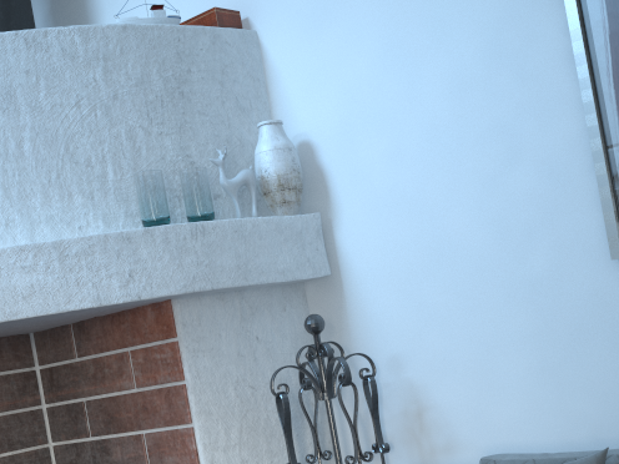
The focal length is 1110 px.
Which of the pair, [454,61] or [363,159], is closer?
[454,61]

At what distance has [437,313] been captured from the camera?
364cm

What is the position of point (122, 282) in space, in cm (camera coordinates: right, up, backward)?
(-58, -16, -349)

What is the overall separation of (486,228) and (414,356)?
514mm

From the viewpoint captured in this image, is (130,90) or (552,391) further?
(130,90)

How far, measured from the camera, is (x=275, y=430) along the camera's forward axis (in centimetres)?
378

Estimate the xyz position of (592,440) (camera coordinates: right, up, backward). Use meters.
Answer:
(0.86, -0.63, -3.28)

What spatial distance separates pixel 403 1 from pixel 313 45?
1.33 feet

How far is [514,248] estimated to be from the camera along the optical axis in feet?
11.3

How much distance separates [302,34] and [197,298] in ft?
3.35

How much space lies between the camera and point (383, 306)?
3788mm

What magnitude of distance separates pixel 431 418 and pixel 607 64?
4.22 ft

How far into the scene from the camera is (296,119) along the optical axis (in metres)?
4.02

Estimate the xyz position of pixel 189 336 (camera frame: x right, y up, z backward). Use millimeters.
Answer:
(-398, -346, -3669)

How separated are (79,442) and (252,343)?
2.55 feet

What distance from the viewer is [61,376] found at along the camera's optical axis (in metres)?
4.06

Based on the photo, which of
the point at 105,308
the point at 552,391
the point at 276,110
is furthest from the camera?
the point at 276,110

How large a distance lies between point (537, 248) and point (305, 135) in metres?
1.02

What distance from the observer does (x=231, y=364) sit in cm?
373

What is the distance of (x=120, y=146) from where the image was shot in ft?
12.2

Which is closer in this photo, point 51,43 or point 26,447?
point 51,43

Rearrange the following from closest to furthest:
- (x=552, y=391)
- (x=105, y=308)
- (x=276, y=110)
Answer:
(x=552, y=391) → (x=105, y=308) → (x=276, y=110)

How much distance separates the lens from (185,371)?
12.0ft
